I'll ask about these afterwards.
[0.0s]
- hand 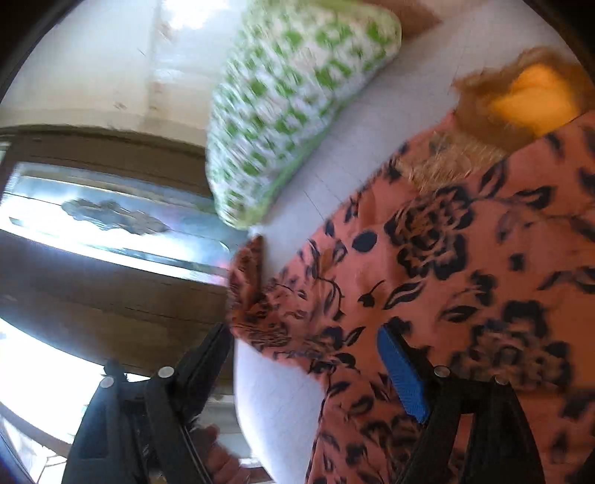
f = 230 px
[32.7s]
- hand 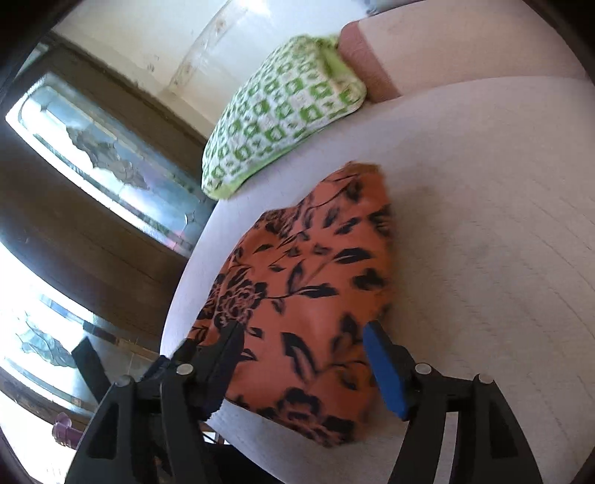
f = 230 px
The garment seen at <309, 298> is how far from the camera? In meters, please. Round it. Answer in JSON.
{"result_m": 0.18}

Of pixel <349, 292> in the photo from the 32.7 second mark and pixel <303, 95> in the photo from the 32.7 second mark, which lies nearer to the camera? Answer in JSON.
{"result": "pixel <349, 292> in the photo from the 32.7 second mark"}

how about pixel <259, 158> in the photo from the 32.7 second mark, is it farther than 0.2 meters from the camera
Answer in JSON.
{"result": true}

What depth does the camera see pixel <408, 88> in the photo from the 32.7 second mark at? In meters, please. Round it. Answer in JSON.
{"result_m": 0.38}

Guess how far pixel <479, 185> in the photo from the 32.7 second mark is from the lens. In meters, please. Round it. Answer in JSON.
{"result_m": 0.19}

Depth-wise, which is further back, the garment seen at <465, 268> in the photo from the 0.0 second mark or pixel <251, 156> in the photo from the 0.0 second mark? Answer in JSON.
{"result": "pixel <251, 156> in the photo from the 0.0 second mark"}

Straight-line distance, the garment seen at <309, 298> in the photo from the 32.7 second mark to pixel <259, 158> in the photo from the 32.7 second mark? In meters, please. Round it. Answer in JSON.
{"result_m": 0.45}

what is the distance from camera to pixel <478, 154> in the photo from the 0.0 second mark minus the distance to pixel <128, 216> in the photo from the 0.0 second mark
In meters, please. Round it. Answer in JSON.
{"result_m": -0.64}

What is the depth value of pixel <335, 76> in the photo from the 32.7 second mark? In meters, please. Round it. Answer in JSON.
{"result_m": 0.38}

